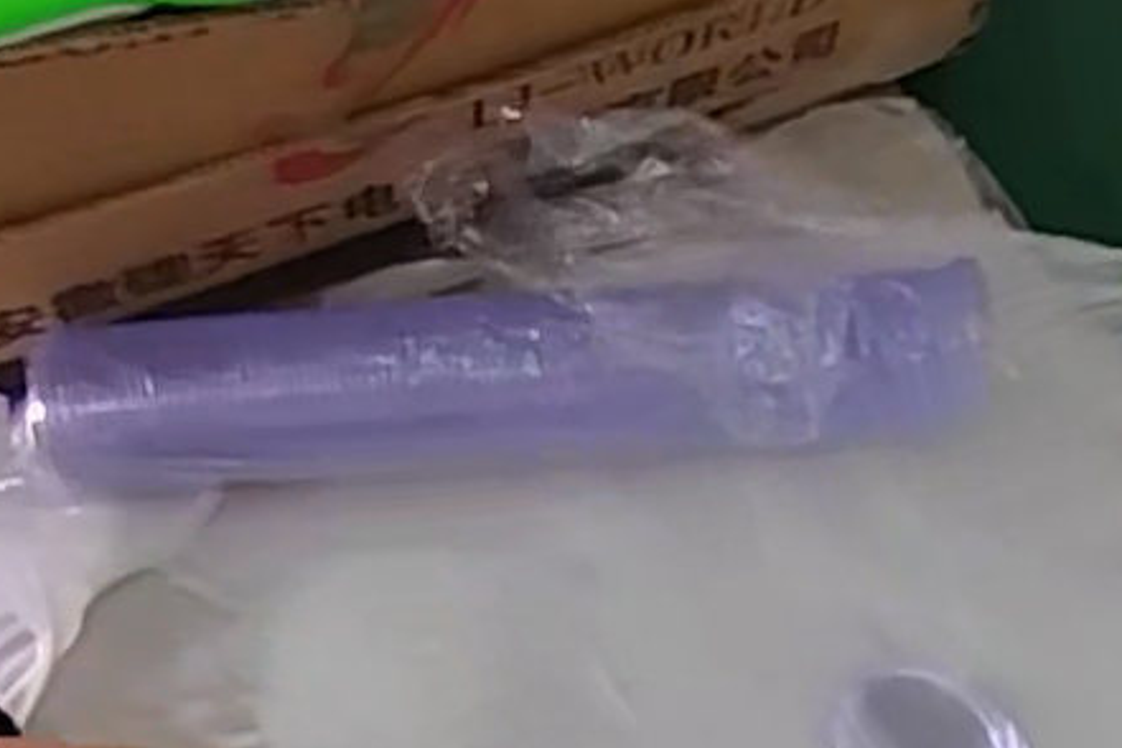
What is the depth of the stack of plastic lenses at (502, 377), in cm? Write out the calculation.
Endpoints: (21, 413), (984, 346)
Actual size ≈ 26.9 cm
Size in the image = √((984 - 21)² + (413 - 346)²) = 965 px
Focal length ≈ 1610 px
Distance = focal length · actual size / size in the image = 1610 · 26.9 / 965 = 44.9 cm
